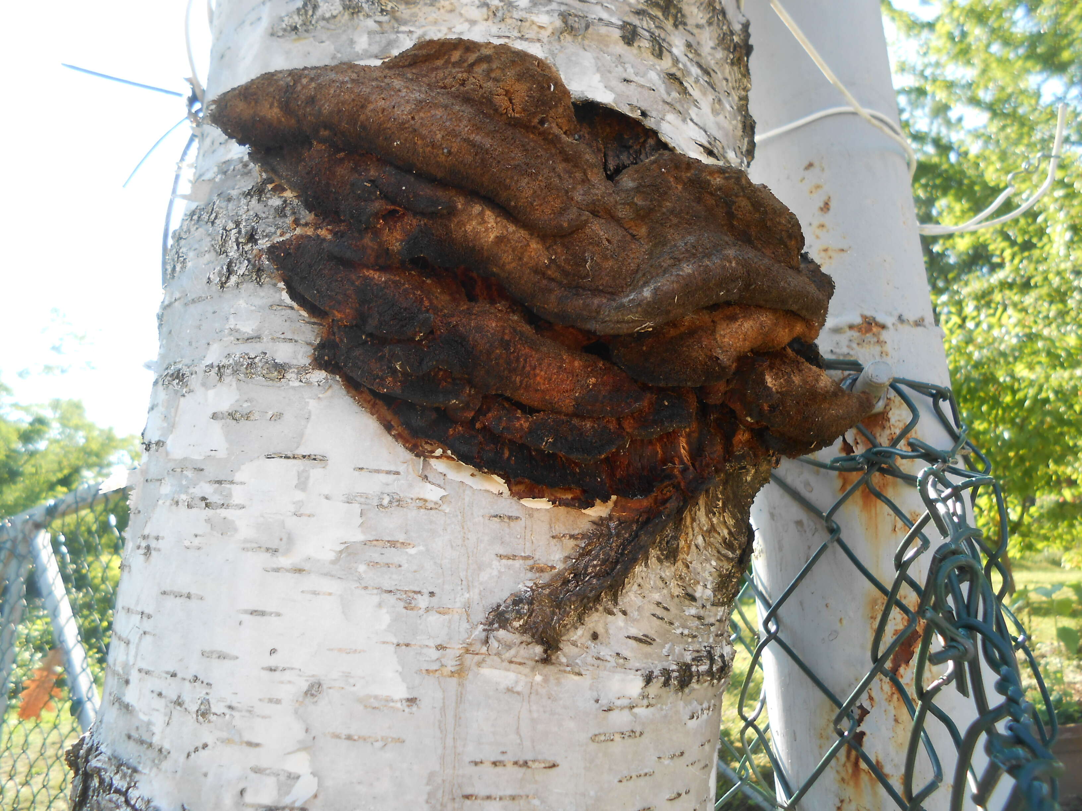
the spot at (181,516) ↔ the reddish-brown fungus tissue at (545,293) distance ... 8 inches.
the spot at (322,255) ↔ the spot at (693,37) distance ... 11 inches.
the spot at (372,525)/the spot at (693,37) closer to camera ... The spot at (372,525).
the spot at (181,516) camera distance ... 15 inches.
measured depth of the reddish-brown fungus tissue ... 14 inches.
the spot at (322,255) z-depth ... 15 inches.
